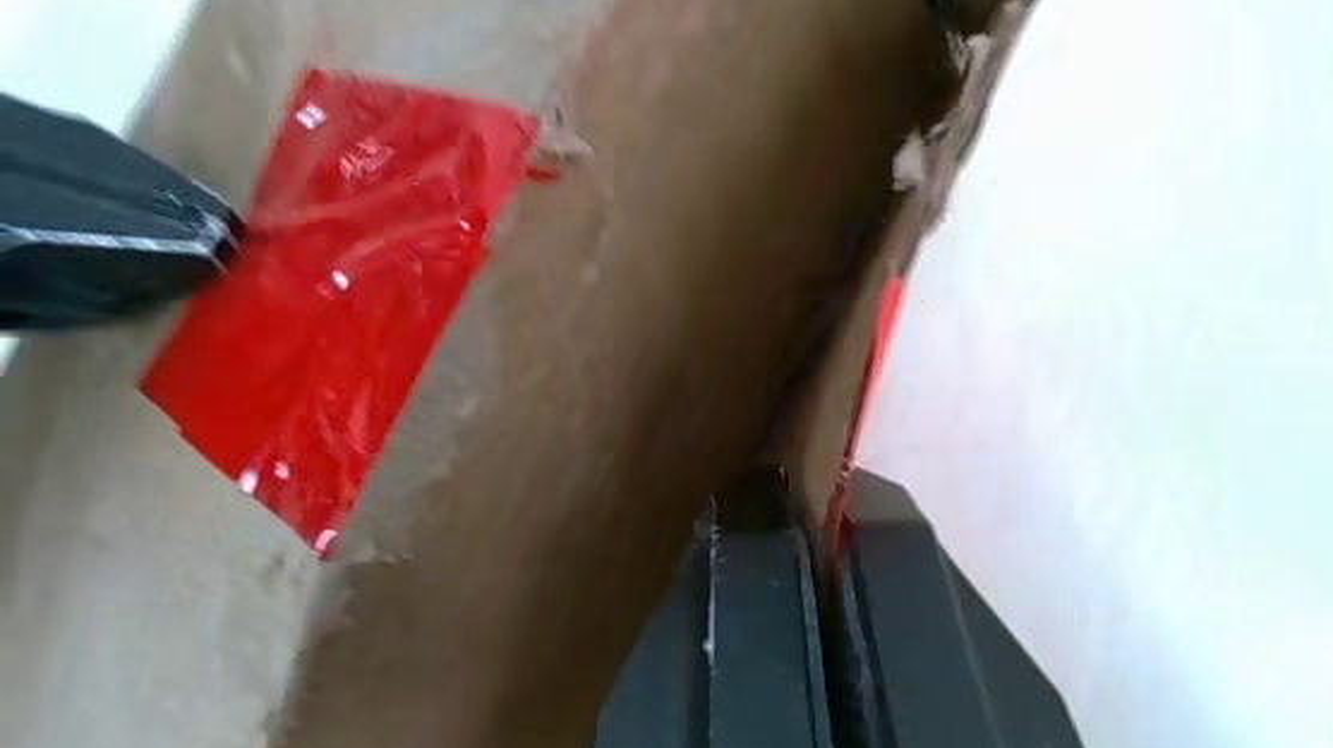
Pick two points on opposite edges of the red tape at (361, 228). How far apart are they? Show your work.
Physical span: about 4.3 cm
Endpoints: (230, 477), (433, 93)
Span in the image = sqrt((433 - 230)^2 + (477 - 93)^2) = 434 px
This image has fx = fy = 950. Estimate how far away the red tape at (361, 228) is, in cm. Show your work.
Depth = focal length * physical span / span in the image = 950 * 4.3 / 434 = 9.4 cm
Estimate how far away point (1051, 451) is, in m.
0.124
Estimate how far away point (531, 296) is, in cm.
8.3
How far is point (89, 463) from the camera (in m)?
0.108
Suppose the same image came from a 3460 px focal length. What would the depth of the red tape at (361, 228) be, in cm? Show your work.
Depth = focal length * physical span / span in the image = 3460 * 4.3 / 434 = 34.3 cm
